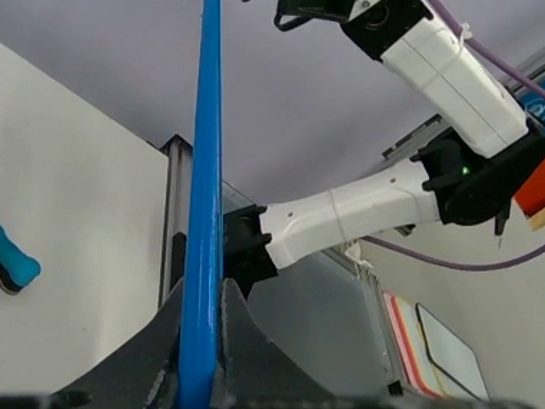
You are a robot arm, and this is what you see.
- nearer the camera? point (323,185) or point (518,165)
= point (518,165)
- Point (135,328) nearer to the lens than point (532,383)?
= Yes
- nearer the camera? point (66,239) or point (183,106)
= point (66,239)
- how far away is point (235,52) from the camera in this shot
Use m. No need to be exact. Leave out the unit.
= 0.84
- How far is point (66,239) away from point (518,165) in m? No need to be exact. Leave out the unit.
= 0.48
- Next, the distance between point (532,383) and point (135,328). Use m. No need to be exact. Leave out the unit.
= 2.15
